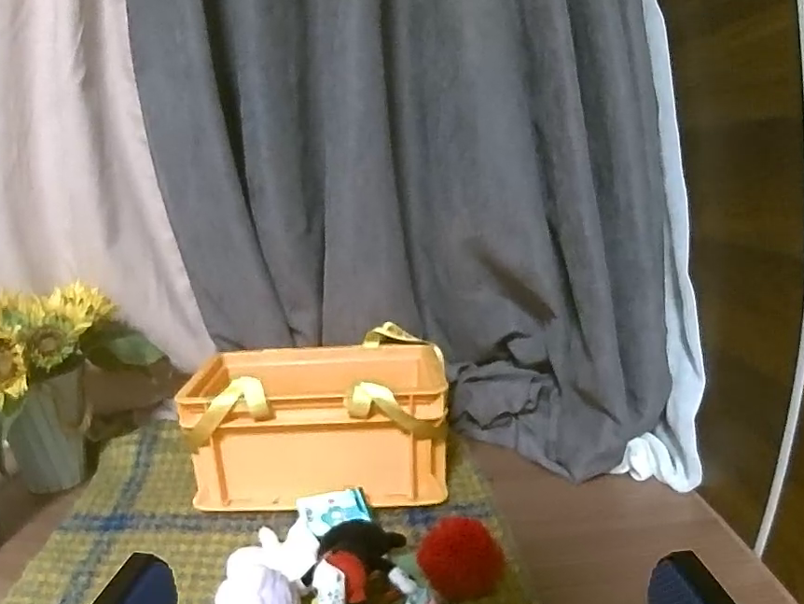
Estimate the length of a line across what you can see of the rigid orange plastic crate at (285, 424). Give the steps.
Physical span ≈ 28.3 cm
Edges: (182, 428), (447, 413)
Apparent span = √((447 - 182)² + (428 - 413)²) = 265 px
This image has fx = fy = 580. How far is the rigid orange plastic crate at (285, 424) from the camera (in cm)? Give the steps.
Depth = focal length × physical span / apparent span = 580 × 28.3 / 265 = 61.9 cm
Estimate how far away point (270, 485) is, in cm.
62.7
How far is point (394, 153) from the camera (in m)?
0.71
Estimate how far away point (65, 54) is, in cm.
60.6
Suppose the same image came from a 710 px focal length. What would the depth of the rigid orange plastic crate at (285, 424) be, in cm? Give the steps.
Depth = focal length × physical span / apparent span = 710 × 28.3 / 265 = 75.8 cm
